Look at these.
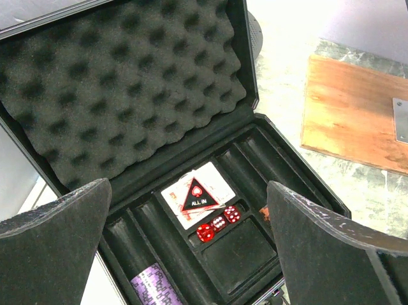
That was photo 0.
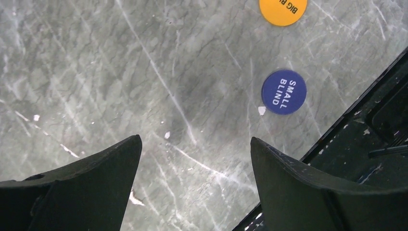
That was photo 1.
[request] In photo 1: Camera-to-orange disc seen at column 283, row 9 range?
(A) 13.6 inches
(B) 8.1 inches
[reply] B
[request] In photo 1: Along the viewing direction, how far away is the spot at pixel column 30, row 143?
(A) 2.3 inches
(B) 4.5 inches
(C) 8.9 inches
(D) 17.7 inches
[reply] C
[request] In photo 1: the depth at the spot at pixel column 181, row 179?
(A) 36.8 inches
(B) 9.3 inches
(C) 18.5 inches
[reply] B
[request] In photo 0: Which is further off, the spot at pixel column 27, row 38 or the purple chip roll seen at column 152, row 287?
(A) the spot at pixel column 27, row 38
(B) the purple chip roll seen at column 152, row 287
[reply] B
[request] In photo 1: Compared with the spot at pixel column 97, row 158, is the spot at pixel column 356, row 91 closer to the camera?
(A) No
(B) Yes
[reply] A
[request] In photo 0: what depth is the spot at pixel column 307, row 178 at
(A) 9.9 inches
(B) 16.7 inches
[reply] B
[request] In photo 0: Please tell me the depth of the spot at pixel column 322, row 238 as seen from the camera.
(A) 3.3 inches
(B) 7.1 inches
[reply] A
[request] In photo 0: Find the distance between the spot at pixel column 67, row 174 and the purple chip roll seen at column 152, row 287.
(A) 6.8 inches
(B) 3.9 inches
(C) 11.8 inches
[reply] A
